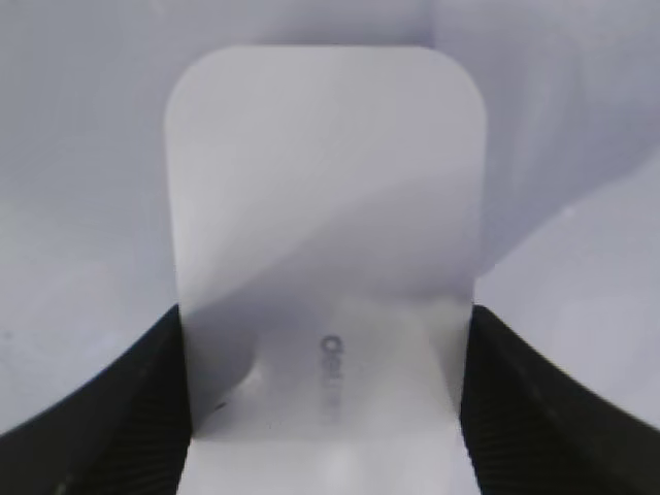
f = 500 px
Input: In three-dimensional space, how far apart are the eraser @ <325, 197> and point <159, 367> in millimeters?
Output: 43
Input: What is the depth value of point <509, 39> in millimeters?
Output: 136
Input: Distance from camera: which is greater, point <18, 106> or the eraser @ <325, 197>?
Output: point <18, 106>
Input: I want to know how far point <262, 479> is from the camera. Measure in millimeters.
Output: 114
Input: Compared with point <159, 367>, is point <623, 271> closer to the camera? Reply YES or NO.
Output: NO
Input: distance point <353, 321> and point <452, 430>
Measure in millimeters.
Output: 34
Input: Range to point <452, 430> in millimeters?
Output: 112
